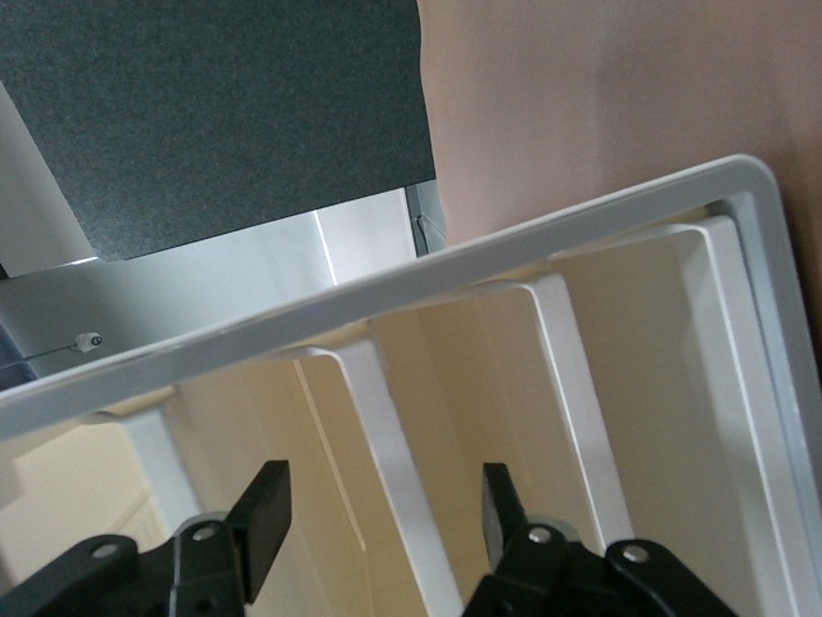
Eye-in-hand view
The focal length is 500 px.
Q1. Would you need to slide right to line up with the pale cream drawer fronts at pixel <515, 424>? Reply YES or NO.
A1. YES.

Q2. Measured only along the gripper's pointing direction, how far away from the fingertips is the pale cream drawer fronts at pixel <515, 424>? Roughly is fine.
A2. 0.07 m.

